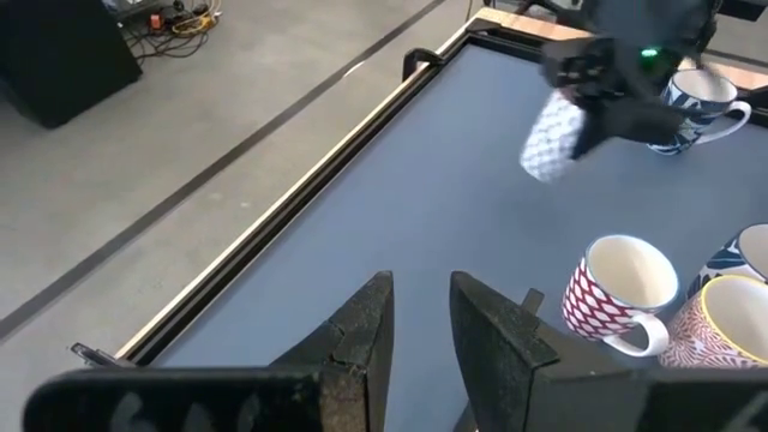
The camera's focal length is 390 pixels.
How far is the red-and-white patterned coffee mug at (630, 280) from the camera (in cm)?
40.8
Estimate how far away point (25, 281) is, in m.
1.528
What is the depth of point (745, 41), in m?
2.472
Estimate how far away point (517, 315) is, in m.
0.078
